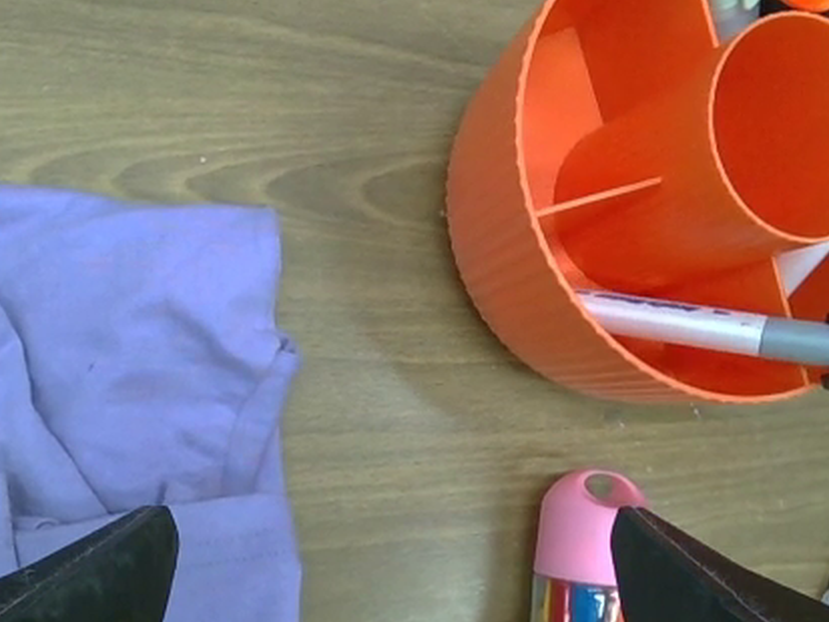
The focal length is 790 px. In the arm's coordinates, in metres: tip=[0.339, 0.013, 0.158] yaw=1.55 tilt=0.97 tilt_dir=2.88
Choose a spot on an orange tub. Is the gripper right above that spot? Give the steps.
Orange tub: pixel (627, 17)
Going straight down, the gripper lands at: (297, 504)
Gap right in the picture ≈ 0.108 m
Gap up in the picture ≈ 0.165 m
Picture right, in the arm's axes = (cos(yaw), sin(yaw)) = (cos(1.55), sin(1.55)) = (0.021, 1.000)
Picture up, in the arm's axes = (-sin(yaw), cos(yaw)) = (-1.000, 0.021)
Move = gap right × picture right + gap up × picture up = 0.108 × (0.021, 1.000) + 0.165 × (-1.000, 0.021) = (-0.163, 0.111) m
Target = tip + move = (0.339, 0.013) + (-0.163, 0.111) = (0.176, 0.124) m
Length of the move = √((-0.163)² + 0.111²) = 0.197 m
Lined up (within 0.02 m)? 0.197 ≥ 0.02, so no
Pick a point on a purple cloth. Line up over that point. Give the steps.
Purple cloth: pixel (15, 366)
Going straight down, the gripper lands at: (297, 504)
Gap right in the picture ≈ -0.083 m
Gap up in the picture ≈ 0.041 m
Picture right, in the arm's axes = (cos(yaw), sin(yaw)) = (cos(1.55), sin(1.55)) = (0.021, 1.000)
Picture up, in the arm's axes = (-sin(yaw), cos(yaw)) = (-1.000, 0.021)
Move = gap right × picture right + gap up × picture up = -0.083 × (0.021, 1.000) + 0.041 × (-1.000, 0.021) = (-0.043, -0.082) m
Target = tip + move = (0.339, 0.013) + (-0.043, -0.082) = (0.296, -0.069) m
Length of the move = √((-0.043)² + (-0.082)²) = 0.093 m
Lined up to begin with (within 0.02 m)? 0.093 ≥ 0.02, so no
